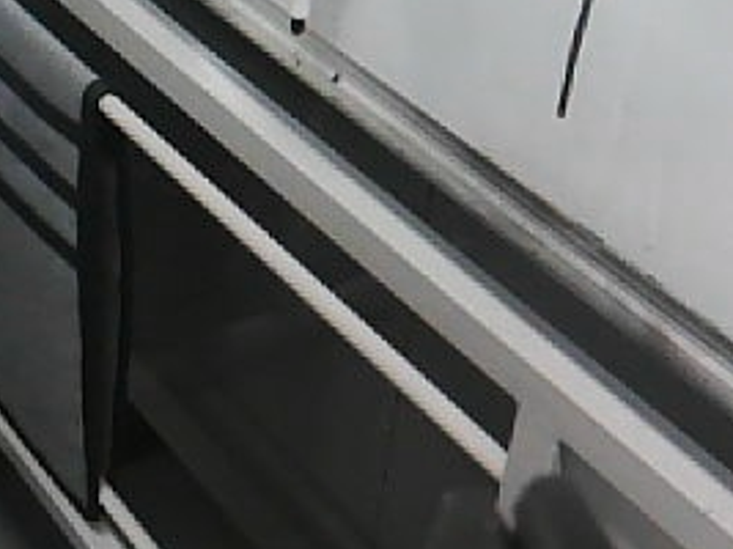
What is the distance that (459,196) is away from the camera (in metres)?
0.43

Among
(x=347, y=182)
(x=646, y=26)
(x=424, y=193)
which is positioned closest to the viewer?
(x=646, y=26)

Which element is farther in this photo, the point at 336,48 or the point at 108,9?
the point at 108,9

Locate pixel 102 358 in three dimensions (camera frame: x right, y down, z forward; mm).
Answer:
(-140, 44, 748)

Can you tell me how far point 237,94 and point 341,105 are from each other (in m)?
0.08

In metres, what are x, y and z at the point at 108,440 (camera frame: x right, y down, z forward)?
(-0.143, 0.093, 0.783)

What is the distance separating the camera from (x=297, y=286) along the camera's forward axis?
0.54m

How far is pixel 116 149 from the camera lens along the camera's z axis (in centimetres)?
66.5

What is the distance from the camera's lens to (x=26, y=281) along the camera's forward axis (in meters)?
0.78

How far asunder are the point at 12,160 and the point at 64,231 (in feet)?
0.20

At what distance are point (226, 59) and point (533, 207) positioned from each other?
189mm

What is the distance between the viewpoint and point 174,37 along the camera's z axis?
1.879 ft

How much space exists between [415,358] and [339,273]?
0.161 feet

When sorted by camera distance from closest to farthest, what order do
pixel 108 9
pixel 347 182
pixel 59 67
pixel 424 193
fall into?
pixel 424 193 → pixel 347 182 → pixel 108 9 → pixel 59 67

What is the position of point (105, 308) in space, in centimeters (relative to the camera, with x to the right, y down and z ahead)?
(-13.5, 1.7, 72.6)

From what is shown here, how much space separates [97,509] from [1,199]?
190 mm

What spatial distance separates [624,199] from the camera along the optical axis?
1.234ft

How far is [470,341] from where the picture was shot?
45.2 cm

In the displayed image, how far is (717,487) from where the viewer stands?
385 millimetres

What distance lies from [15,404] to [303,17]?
0.49 metres

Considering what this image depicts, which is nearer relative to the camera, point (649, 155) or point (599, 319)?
point (649, 155)

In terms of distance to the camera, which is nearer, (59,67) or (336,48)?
(336,48)

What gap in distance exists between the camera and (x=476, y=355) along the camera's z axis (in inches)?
17.75
